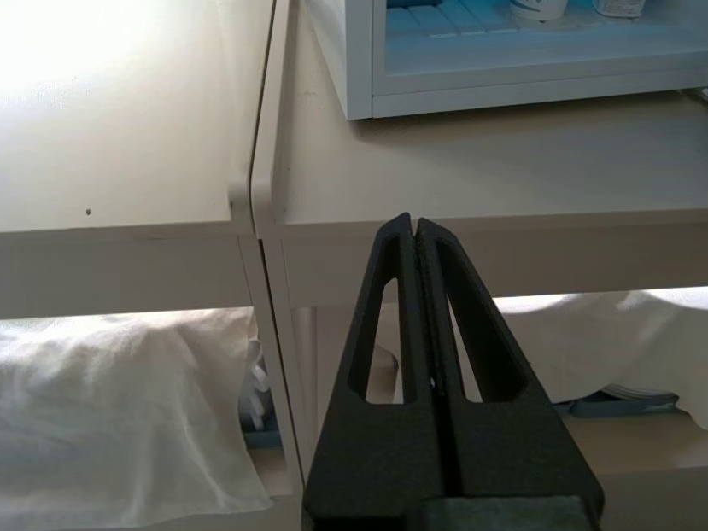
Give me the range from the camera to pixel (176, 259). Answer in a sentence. In this image, the depth of pixel (176, 259) is roughly 424 mm.
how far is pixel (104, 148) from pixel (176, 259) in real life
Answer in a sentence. Measured point to point, pixel (176, 259) and pixel (104, 148) are 126 mm apart.
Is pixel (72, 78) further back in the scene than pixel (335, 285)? Yes
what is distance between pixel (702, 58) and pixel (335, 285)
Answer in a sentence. Going straight from pixel (702, 58) to pixel (335, 285) covers 388 mm.
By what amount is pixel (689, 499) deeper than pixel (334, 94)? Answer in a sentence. The depth offset of pixel (689, 499) relative to pixel (334, 94) is 323 mm.
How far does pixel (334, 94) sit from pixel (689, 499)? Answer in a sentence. distance from pixel (689, 499) to pixel (334, 94) is roughly 818 mm
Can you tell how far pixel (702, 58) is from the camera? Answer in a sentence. The depth of pixel (702, 58) is 495 mm.
